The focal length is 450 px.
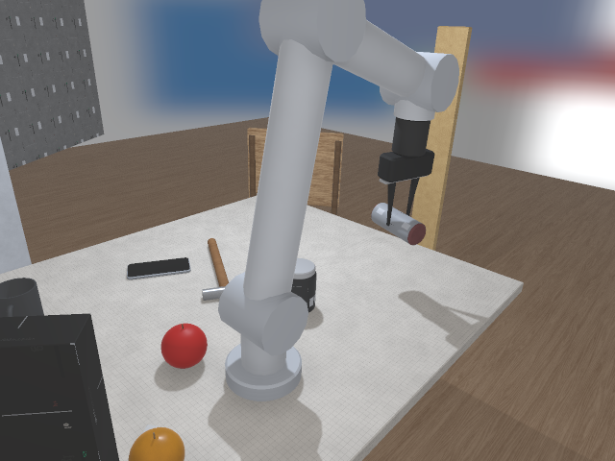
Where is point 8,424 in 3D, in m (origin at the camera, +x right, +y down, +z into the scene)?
(-0.333, 0.216, 0.504)

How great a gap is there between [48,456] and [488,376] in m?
1.69

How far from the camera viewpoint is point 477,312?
105.6 cm

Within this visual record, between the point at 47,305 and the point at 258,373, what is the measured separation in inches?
21.99

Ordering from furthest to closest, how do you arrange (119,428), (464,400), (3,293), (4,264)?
(4,264) → (464,400) → (3,293) → (119,428)

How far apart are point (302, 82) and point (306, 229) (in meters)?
0.84

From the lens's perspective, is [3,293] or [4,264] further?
[4,264]

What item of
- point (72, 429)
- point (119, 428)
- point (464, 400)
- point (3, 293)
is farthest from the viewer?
point (464, 400)

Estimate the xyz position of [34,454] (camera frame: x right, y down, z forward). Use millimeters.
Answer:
(-317, 260, 526)

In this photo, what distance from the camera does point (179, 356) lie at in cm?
81.3

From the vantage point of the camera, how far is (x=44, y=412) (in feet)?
1.65

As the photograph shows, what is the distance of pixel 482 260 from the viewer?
2754mm

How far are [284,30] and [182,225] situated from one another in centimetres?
93.4

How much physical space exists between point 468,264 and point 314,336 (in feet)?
1.82

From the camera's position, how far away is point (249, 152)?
2010mm

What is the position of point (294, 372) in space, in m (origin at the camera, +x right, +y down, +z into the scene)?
(-0.023, 0.251, 0.804)

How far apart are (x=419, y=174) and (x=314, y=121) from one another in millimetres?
381

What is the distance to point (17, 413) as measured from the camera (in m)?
0.50

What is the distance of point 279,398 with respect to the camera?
78.7 centimetres

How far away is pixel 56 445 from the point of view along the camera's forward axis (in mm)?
524

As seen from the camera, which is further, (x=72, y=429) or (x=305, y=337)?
(x=305, y=337)

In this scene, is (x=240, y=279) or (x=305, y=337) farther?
(x=305, y=337)

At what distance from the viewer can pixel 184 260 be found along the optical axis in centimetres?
122.2
